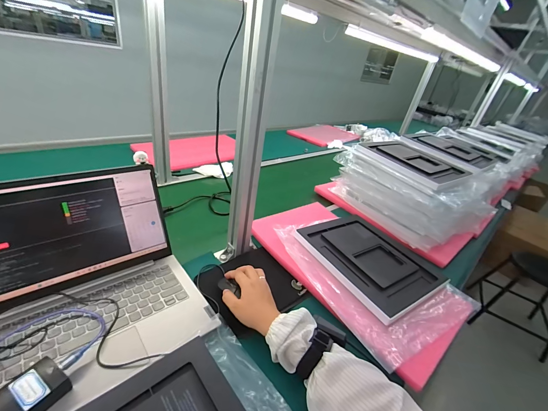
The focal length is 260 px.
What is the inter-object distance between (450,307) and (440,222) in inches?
10.24

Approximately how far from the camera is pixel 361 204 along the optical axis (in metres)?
0.89

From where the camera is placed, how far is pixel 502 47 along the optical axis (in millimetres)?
1508

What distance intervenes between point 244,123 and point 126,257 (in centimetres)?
36.1

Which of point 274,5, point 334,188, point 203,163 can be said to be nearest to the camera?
point 274,5

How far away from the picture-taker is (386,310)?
0.51m

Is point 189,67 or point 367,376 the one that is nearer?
point 367,376

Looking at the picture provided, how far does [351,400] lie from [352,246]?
384 millimetres

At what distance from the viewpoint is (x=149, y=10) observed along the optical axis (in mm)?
662

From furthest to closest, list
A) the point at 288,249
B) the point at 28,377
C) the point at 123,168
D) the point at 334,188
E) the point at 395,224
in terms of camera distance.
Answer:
the point at 334,188 → the point at 395,224 → the point at 288,249 → the point at 123,168 → the point at 28,377

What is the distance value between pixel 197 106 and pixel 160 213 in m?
1.15

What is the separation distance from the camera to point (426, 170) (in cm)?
81.5

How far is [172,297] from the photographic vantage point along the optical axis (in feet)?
1.62

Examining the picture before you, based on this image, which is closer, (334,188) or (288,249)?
(288,249)

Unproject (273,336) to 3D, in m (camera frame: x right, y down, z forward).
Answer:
(0.000, 0.210, 0.418)

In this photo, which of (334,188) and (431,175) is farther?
(334,188)

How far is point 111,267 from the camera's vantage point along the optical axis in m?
0.51

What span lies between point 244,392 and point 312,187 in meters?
0.76

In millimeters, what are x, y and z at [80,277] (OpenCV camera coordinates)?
(-358, 134, 480)

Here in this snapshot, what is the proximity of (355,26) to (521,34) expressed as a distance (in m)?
1.01

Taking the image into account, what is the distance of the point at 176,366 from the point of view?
0.38 metres

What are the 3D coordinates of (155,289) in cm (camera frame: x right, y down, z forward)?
(-22.8, 16.2, 50.2)

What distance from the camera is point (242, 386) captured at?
390 millimetres
